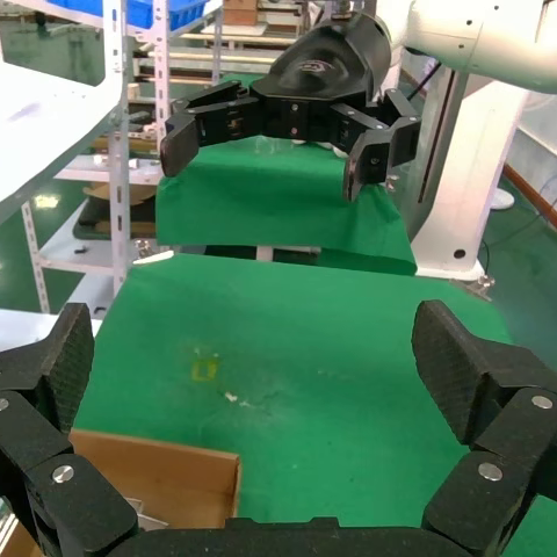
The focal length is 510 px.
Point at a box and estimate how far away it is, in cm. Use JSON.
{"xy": [183, 478], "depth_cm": 51.0}
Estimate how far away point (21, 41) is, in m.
4.713
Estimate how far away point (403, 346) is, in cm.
71.8
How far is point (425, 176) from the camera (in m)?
1.822
